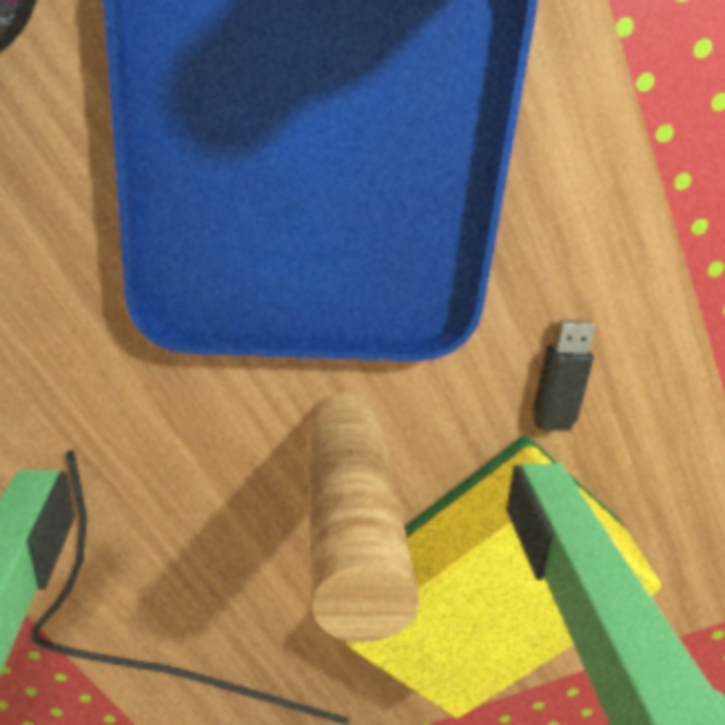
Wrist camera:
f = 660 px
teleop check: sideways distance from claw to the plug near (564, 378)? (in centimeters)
Right by 10.2 centimeters
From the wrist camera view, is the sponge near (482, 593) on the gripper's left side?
No
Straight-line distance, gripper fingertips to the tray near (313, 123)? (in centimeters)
About 13.6 centimeters
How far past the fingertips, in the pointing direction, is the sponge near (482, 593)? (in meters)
About 0.094 meters
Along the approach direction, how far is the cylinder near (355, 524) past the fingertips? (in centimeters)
About 6.0 centimeters
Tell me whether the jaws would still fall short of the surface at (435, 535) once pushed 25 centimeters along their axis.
No
